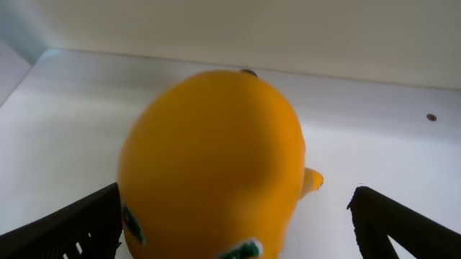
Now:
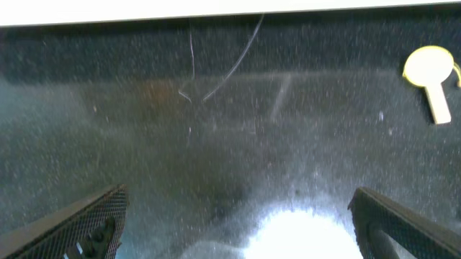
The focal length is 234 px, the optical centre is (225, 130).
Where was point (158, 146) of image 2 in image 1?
out of view
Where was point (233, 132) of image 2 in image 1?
out of view
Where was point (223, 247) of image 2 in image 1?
out of view
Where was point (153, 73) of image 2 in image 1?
out of view
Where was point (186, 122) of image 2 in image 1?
out of view
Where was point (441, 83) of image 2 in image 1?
out of view
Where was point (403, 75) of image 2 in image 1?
out of view
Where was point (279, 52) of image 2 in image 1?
out of view
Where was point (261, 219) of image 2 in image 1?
out of view
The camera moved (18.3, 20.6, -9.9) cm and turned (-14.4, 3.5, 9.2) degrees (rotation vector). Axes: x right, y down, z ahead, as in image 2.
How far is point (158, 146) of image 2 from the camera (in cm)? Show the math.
In image 1: out of view, so can't triangulate
Depth by eye ≈ 31.6 cm
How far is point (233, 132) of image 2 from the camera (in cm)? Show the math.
In image 1: out of view, so can't triangulate
Depth by eye ≈ 31.7 cm
